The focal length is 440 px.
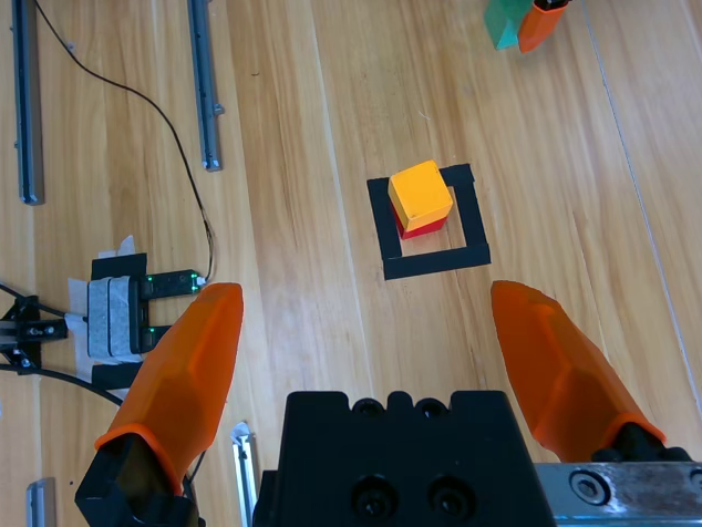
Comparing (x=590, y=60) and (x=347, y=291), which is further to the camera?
(x=590, y=60)

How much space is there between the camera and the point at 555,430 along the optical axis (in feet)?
0.349

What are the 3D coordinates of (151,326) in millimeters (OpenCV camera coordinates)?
(-193, 60, 415)

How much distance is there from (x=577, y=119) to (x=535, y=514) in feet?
1.517

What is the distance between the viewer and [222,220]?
43.2cm

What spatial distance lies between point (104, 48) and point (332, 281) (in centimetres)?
36.1

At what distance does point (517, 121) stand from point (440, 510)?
0.444 meters

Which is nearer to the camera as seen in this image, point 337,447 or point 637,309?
point 337,447

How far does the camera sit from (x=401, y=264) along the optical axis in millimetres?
416

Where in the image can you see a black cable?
(128, 89)

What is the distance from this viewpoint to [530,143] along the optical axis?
17.05 inches

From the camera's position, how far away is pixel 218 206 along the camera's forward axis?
1.427 feet

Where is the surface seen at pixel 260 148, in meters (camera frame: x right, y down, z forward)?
(-0.092, -0.117, 0.444)

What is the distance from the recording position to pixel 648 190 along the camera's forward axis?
1.373 feet

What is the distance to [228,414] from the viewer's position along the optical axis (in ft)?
1.305

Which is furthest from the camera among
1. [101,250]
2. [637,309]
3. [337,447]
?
[101,250]

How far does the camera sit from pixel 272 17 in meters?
0.472

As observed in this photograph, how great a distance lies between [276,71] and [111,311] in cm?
29.3
